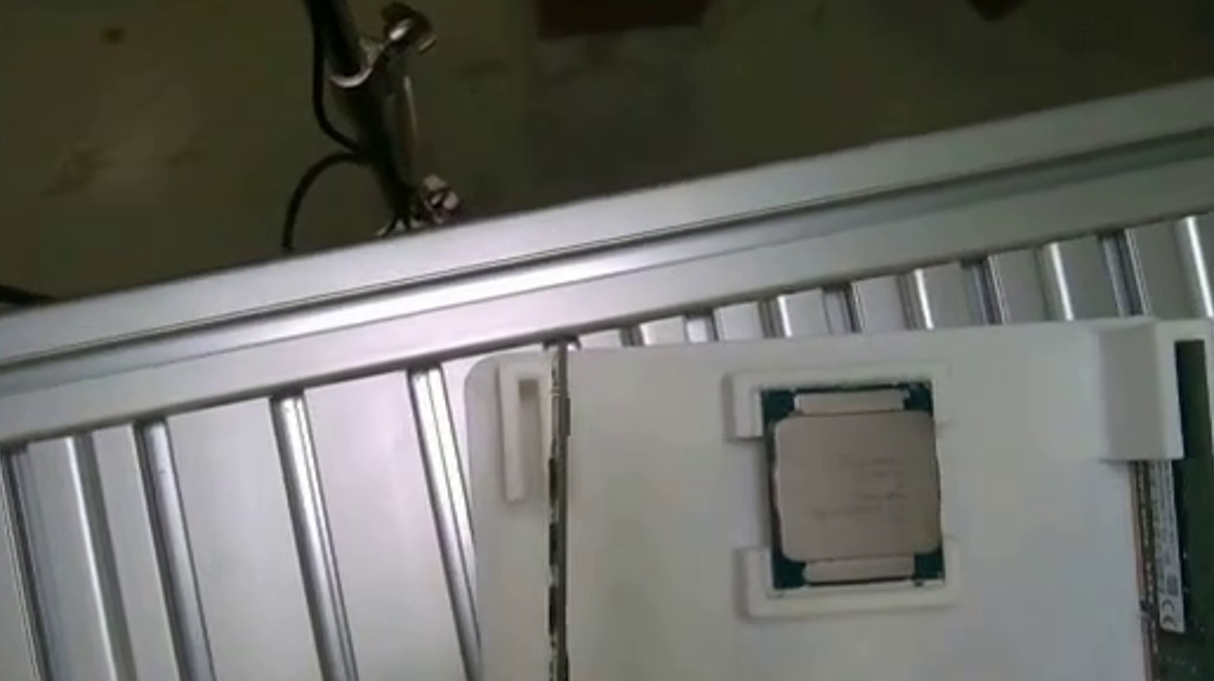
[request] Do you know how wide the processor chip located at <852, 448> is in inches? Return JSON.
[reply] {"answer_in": 1.7}
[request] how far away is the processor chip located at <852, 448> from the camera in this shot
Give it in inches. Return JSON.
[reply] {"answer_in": 9.5}
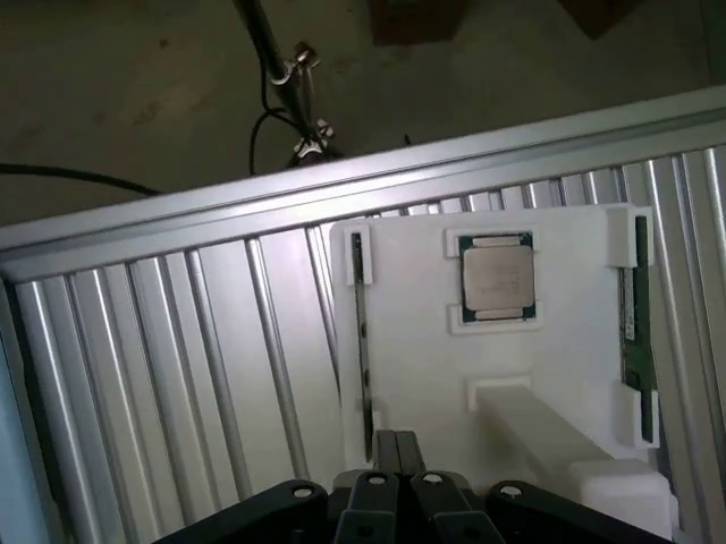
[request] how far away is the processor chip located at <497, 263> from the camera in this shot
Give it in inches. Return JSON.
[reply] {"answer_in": 10.6}
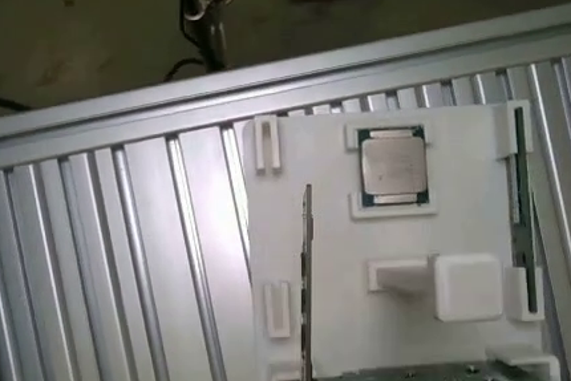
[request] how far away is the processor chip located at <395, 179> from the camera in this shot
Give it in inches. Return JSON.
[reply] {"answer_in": 13.8}
